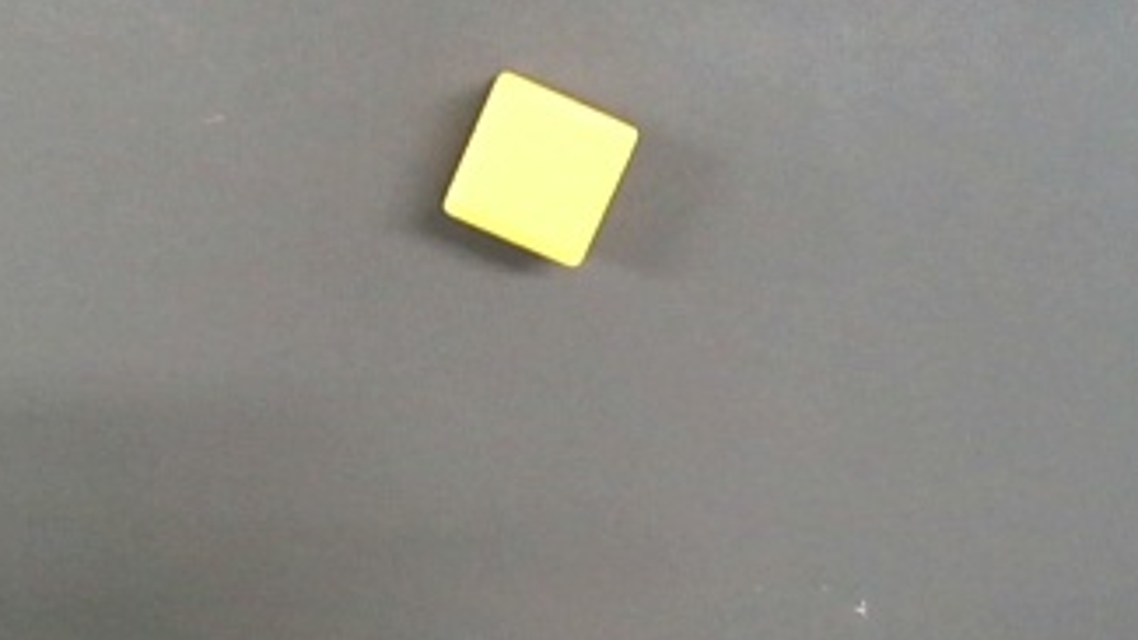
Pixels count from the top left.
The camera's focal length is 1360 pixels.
the block breadth ... 5.3 cm
depth to the block ... 44.8 cm
